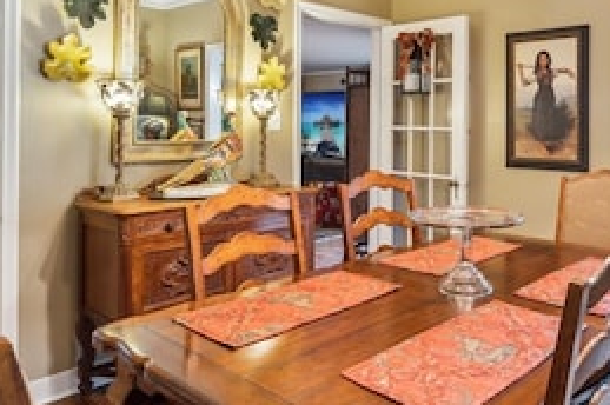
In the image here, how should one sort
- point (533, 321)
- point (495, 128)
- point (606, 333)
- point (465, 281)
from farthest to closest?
point (495, 128)
point (465, 281)
point (533, 321)
point (606, 333)

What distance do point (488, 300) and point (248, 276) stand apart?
5.67 ft

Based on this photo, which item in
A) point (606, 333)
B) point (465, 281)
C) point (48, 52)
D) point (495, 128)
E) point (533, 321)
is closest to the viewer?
point (606, 333)

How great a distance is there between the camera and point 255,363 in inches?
55.7

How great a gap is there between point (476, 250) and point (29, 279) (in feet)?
6.61

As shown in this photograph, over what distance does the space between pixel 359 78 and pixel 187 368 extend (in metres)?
6.44

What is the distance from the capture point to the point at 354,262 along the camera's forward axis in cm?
220

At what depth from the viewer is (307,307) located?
174 centimetres

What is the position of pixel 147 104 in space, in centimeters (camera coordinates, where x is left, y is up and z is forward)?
(77, 54, 318)

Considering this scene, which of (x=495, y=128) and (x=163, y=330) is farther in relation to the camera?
(x=495, y=128)

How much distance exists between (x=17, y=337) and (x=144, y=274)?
0.61 m

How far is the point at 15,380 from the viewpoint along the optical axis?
84cm

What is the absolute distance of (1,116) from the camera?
279 centimetres

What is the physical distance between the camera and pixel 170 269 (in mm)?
2909

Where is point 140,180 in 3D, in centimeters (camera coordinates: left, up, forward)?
(79, 15, 320)

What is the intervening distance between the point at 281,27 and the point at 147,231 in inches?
60.0

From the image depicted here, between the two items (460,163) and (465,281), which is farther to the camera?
(460,163)

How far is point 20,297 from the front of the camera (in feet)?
9.69

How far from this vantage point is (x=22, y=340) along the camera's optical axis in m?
3.00

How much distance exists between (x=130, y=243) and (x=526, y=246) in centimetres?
173

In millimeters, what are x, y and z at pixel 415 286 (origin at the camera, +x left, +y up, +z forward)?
(-386, -267, 1886)

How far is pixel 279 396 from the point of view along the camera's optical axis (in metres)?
1.26

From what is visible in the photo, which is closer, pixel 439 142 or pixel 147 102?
pixel 147 102
